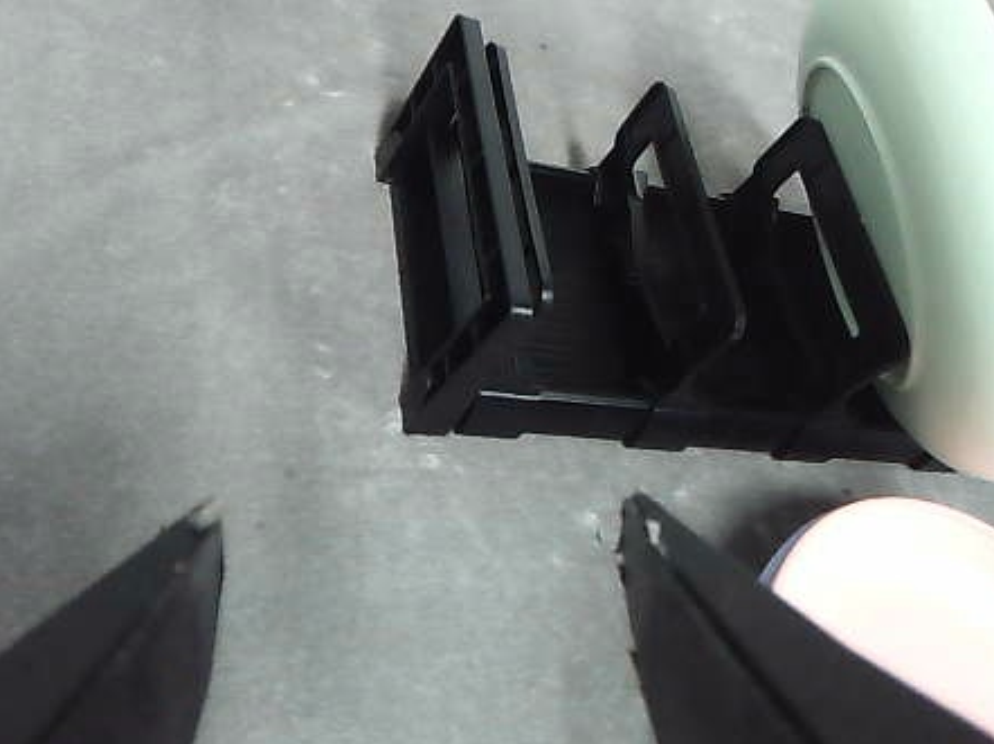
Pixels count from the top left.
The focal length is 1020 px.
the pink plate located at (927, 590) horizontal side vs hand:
right
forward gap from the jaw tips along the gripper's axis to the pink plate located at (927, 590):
209 mm
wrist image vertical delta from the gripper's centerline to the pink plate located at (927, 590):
165 mm down
